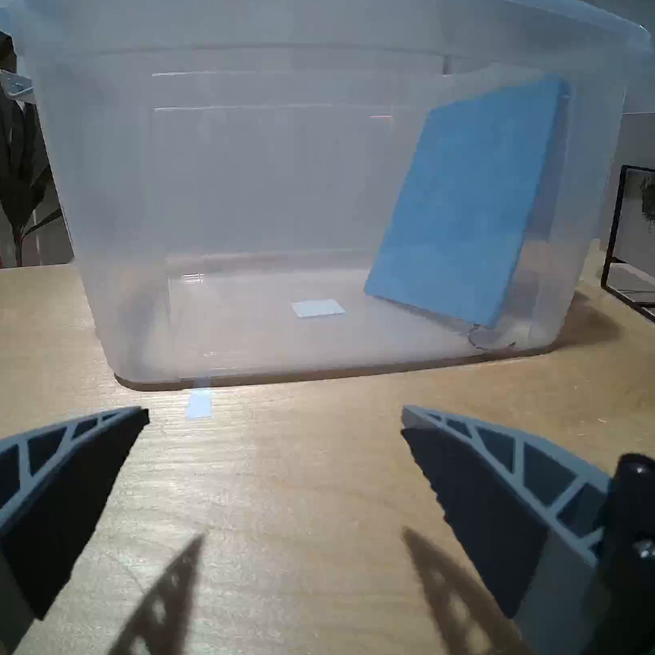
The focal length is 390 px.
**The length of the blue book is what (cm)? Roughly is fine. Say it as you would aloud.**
Fourteen centimetres.

